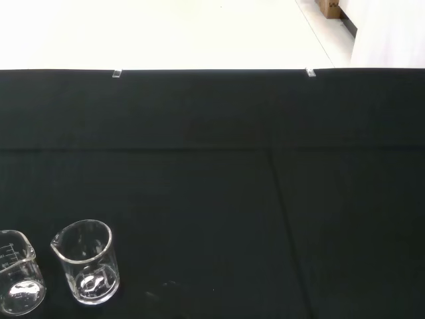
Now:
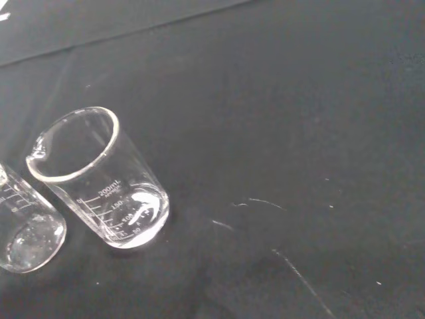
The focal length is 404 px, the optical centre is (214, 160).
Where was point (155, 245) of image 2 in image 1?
[110, 304]
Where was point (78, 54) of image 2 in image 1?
[45, 157]
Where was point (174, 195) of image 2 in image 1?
[122, 274]
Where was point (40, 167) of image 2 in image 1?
[57, 251]
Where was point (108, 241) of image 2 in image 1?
[79, 300]
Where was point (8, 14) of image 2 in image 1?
out of view
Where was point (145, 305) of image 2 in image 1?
out of view
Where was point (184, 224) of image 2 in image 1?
[128, 293]
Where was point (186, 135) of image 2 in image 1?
[130, 235]
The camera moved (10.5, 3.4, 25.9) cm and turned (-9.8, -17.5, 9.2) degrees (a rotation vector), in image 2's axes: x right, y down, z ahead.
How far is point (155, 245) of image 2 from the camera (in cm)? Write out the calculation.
Match in image 1: (110, 304)
Lens distortion: small
Corrected for the turn = (110, 304) rotated by (9.8, 17.5, -9.2) degrees = (254, 231)
Disparity in x = 254 − 155 = 99 px
Pixels from centre = 254 − 214 = 40 px
Depth = (focal length × move right − pixels from centre × move ahead) ÷ disparity = (404 × 10.5 − 40 × 25.9) ÷ 99 = (4242 − 1036) ÷ 99 = 3206 ÷ 99 = 32.4 cm
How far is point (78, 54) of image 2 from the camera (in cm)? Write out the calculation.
Match in image 1: (45, 157)
Lens distortion: small
Corrected for the turn = (45, 157) rotated by (9.8, 17.5, -9.2) degrees = (172, 106)
Disparity in x = 172 − 78 = 94 px
Pixels from centre = 172 − 214 = -42 px
Depth = (focal length × move right − pixels from centre × move ahead) ÷ disparity = (404 × 10.5 − (-42) × 25.9) ÷ 94 = (4242 − (-1087.8)) ÷ 94 = 5329.8 ÷ 94 = 56.7 cm
